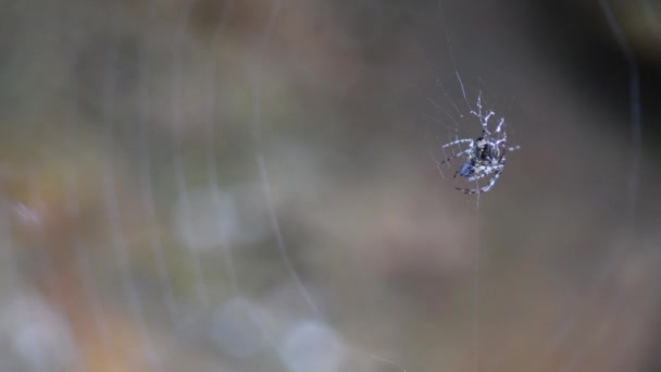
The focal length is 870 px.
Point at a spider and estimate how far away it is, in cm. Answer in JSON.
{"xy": [482, 153], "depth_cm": 14.5}
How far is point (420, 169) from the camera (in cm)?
13.1
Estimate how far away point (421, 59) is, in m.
0.127
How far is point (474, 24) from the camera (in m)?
0.125
